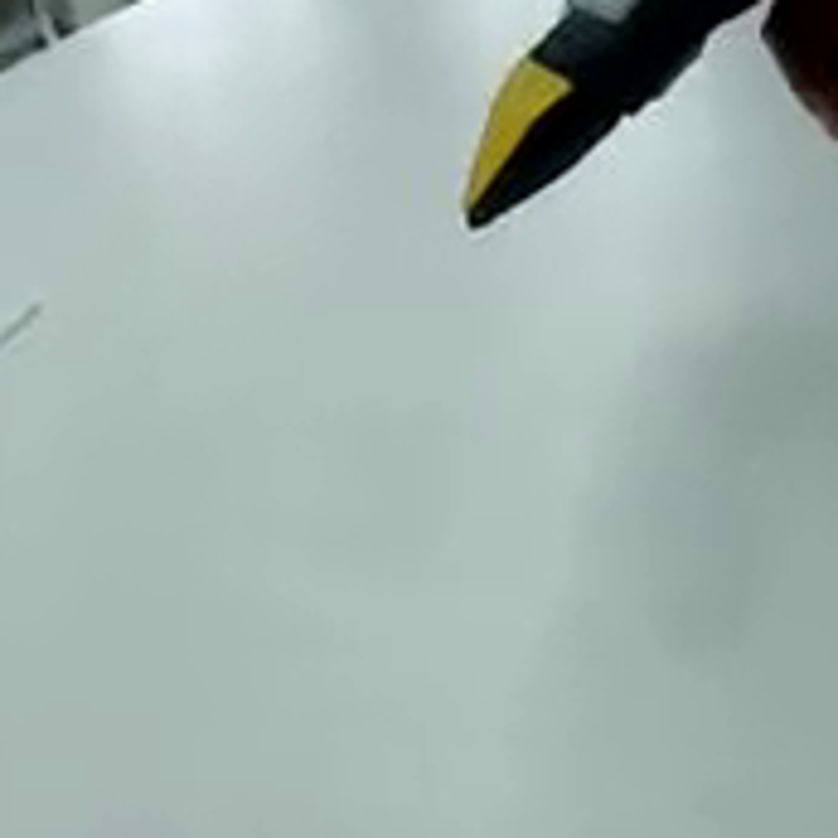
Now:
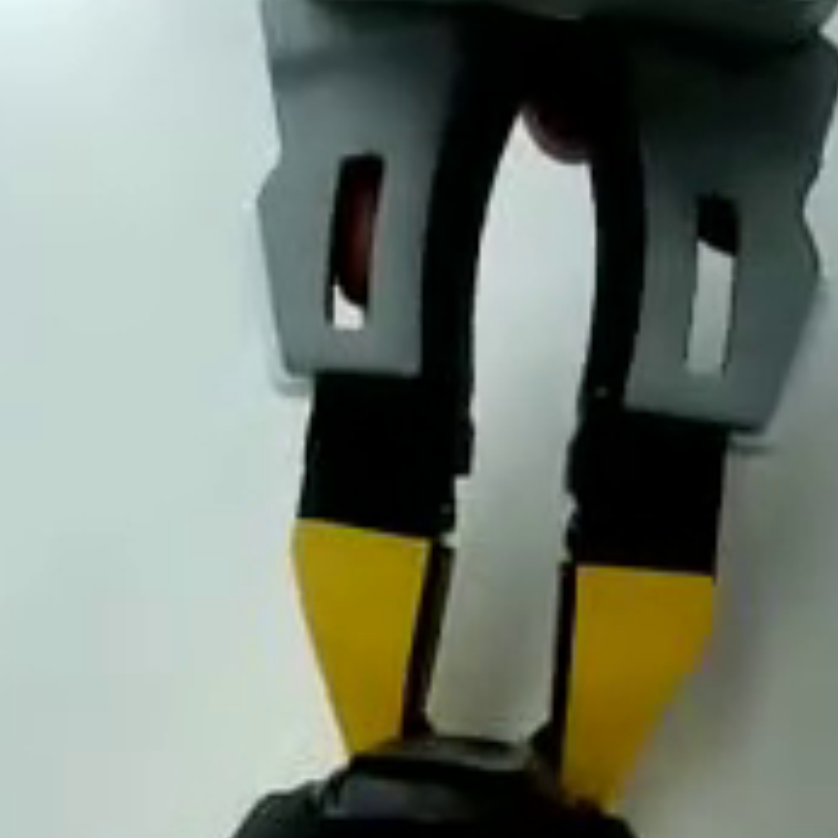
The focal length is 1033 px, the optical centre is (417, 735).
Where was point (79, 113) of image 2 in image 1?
[217, 267]
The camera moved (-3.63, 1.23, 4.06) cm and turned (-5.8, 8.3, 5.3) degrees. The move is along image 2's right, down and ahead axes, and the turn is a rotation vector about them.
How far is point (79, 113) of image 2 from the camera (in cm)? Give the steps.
Same point in image 1: (217, 267)
Lens distortion: too large to triangulate
Depth ~ 37.4 cm
